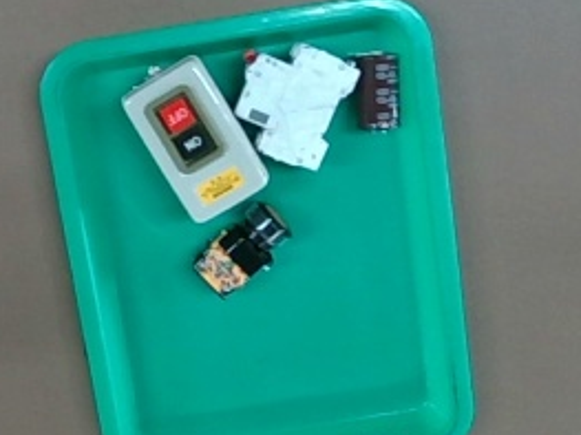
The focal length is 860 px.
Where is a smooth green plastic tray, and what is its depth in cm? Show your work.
Position in the image: (261, 385)
Opposite edges: (73, 278), (451, 218)
Apparent size = √((451 - 73)² + (278 - 218)²) = 383 px
Real size ≈ 26.4 cm
Distance from the camera = focal length × real size / apparent size = 860 × 26.4 / 383 = 59.3 cm
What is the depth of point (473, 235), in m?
0.61
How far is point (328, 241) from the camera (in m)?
0.61
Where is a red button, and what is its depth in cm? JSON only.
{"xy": [177, 118], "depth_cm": 54.8}
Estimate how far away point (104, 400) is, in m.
0.60
